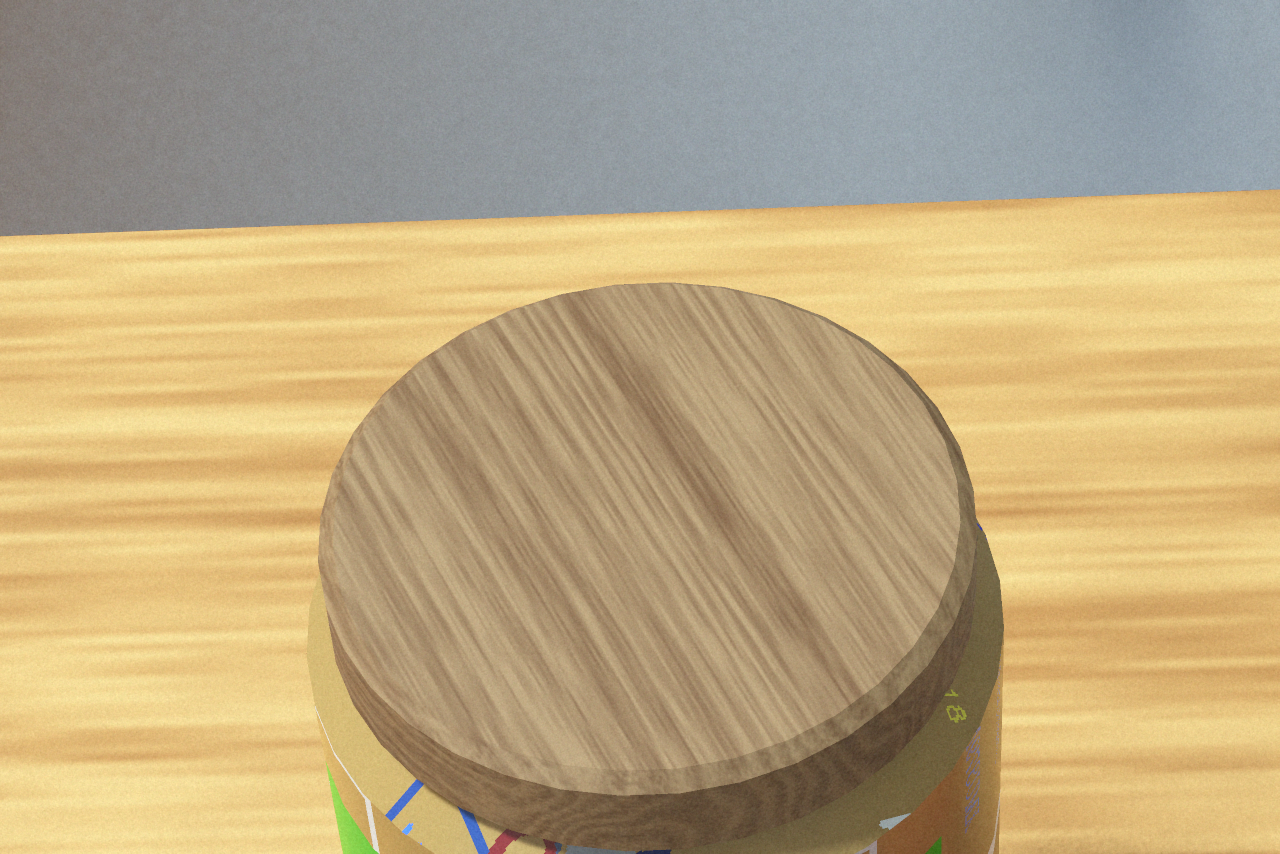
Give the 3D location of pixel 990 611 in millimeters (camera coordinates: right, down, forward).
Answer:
(42, 22, 500)

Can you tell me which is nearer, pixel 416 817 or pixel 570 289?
pixel 416 817

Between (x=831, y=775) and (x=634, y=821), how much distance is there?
23mm

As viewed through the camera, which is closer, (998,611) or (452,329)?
(998,611)

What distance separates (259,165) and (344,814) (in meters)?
1.582

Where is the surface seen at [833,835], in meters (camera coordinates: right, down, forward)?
(0.022, 0.047, 0.479)

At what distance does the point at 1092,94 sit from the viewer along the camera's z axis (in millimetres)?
2070

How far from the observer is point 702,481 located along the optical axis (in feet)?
1.613

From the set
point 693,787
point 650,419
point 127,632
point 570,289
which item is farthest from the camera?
point 570,289

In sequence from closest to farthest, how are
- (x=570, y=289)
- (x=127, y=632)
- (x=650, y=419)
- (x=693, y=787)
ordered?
1. (x=693, y=787)
2. (x=650, y=419)
3. (x=127, y=632)
4. (x=570, y=289)

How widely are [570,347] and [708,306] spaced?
0.059 ft

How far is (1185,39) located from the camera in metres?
2.092

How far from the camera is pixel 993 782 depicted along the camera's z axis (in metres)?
0.511

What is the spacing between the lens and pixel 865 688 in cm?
47.0

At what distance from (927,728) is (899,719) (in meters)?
0.011

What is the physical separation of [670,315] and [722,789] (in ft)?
0.230

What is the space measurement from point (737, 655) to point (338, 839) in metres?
0.185

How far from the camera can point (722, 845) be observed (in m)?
0.476

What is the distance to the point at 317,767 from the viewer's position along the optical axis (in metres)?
0.655

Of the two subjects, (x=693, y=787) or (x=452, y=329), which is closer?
(x=693, y=787)

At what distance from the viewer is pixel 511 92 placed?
2.093 m

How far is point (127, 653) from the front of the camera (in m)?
0.672

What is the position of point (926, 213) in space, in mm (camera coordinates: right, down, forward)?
(50, -38, 726)
